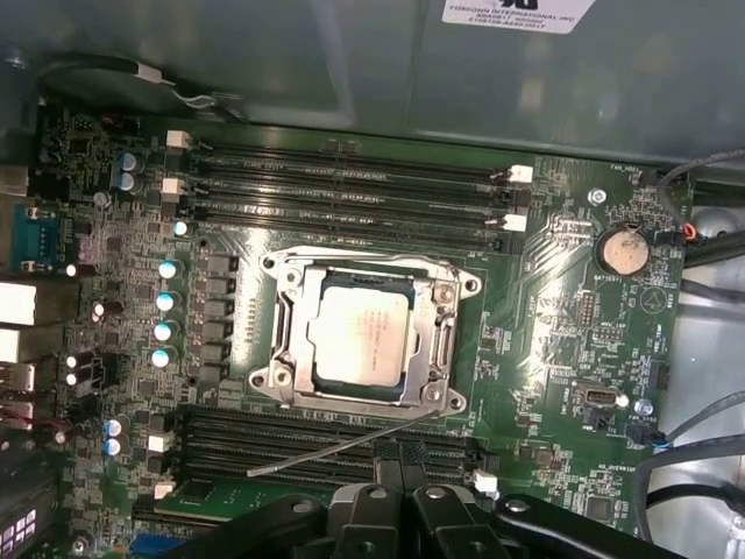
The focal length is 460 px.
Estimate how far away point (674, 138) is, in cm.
17.6
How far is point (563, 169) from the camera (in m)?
0.212
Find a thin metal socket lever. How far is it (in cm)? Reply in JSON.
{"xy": [339, 447], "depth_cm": 21.9}
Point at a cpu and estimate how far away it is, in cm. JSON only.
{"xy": [363, 332], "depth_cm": 21.1}
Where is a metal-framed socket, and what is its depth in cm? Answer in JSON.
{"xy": [285, 351], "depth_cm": 21.8}
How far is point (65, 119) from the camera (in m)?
0.217
